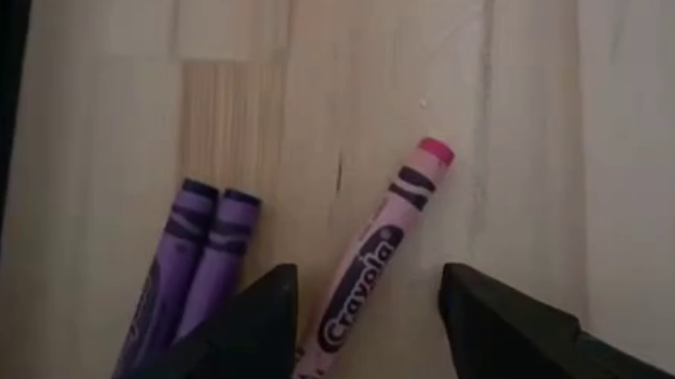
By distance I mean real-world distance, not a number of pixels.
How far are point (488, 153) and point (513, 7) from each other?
0.112 feet

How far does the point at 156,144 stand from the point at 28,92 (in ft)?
0.11

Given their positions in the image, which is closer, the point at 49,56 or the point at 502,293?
the point at 502,293

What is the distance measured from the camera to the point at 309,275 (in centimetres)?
10.6

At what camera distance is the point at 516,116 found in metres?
0.11

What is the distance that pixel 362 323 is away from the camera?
10.4cm

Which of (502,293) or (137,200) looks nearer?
(502,293)

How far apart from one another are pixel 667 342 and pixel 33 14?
0.16 metres

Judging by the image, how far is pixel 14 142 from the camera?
0.367ft

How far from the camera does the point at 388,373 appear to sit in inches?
4.03

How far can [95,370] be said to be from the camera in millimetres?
104

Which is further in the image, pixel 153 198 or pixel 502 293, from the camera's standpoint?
pixel 153 198

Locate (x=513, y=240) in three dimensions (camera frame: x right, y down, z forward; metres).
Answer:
(0.037, 0.011, 0.106)

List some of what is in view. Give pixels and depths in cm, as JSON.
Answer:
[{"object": "pinkish-red crayon", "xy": [371, 267], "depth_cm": 9.9}, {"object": "worktop", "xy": [646, 103], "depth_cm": 10.9}]

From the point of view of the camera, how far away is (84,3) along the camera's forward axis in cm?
11.6

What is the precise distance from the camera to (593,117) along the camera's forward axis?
109 millimetres

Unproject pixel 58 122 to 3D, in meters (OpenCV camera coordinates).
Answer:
(-0.062, -0.015, 0.112)

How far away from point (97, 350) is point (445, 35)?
10.1 centimetres
